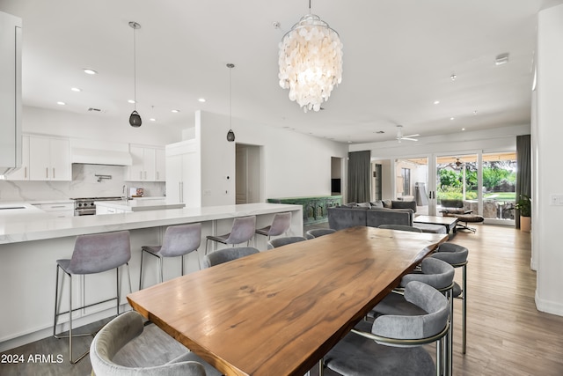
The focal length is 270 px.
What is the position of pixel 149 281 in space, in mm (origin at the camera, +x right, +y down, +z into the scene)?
(-1362, 960, 2783)

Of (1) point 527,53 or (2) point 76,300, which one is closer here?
(2) point 76,300

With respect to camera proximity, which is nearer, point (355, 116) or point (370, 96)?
point (370, 96)

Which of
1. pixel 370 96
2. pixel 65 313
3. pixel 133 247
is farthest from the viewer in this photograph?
pixel 370 96

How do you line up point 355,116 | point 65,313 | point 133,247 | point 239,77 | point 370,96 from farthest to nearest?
1. point 355,116
2. point 370,96
3. point 239,77
4. point 133,247
5. point 65,313

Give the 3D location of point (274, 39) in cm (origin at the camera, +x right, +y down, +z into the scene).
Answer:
(-7, -166, 302)

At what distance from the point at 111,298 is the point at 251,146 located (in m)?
5.67

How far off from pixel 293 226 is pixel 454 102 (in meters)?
4.14

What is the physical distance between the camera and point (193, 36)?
9.67ft

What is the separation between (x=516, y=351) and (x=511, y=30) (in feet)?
10.2

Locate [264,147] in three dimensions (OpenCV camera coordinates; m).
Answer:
(-0.46, -1.08, 7.24)

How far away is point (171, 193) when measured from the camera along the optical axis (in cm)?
639

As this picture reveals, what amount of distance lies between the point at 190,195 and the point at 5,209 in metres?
2.84

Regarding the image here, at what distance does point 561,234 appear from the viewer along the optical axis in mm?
2520

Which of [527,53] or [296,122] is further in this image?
[296,122]

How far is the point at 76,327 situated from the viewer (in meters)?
2.35

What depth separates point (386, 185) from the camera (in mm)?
10359

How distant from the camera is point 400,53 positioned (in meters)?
3.38

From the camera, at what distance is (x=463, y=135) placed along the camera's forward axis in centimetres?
846

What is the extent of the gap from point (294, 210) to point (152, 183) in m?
4.88

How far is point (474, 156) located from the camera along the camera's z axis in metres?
8.39

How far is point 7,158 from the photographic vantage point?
6.20 feet

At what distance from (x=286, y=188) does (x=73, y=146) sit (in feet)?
16.8
